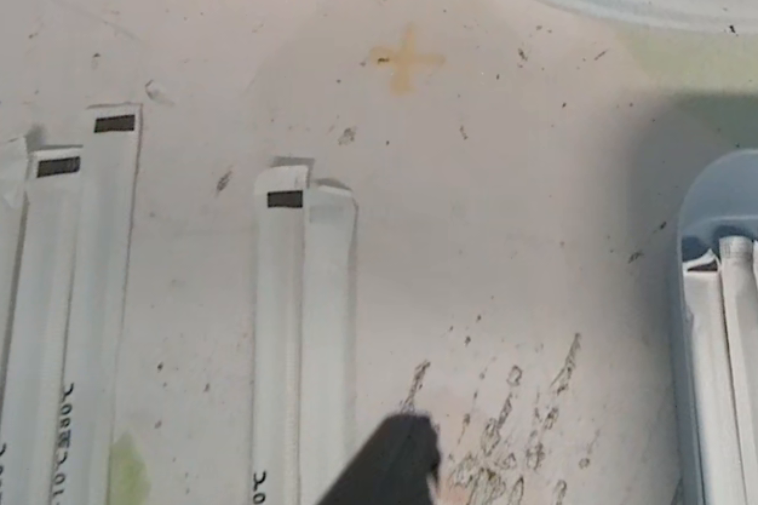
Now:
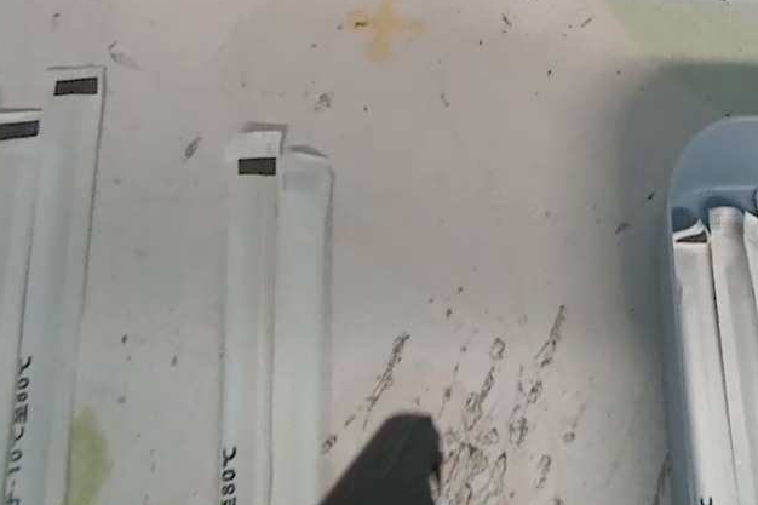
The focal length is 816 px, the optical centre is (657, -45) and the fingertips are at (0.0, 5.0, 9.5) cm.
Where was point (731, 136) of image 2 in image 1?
[741, 168]
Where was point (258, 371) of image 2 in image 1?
[287, 397]
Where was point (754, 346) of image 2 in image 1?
out of view
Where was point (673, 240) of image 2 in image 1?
[684, 269]
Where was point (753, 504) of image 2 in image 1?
out of view
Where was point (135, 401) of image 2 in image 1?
[170, 426]
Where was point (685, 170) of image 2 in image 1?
[696, 200]
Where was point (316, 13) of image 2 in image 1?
[340, 50]
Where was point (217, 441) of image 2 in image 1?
[248, 466]
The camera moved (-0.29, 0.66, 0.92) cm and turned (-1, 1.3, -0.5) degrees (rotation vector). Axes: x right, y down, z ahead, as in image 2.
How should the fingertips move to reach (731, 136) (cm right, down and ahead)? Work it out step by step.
Match in image 1: (741, 168)
Lens distortion: small, but non-square pixels can throw off triangulation
Estimated depth ≈ 24.8 cm
Right of the camera ≈ 2.3 cm
Down from the camera ≈ 5.1 cm
Offset = (right, down, depth) − fingertips = (2.3, 5.1, 24.8) − (0.0, 5.0, 9.5) = (2.3, 0.1, 15.3) cm
Would closing now pinch that exact spot? no
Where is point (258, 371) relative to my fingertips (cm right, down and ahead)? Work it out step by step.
Match in image 1: (287, 397)
Lens distortion: small, but non-square pixels can throw off triangulation
Estimated depth ≈ 21.0 cm
Right of the camera ≈ -10.2 cm
Down from the camera ≈ 9.9 cm
Offset = (right, down, depth) − fingertips = (-10.2, 9.9, 21.0) − (0.0, 5.0, 9.5) = (-10.2, 4.9, 11.5) cm
Would closing now pinch that exact spot? no
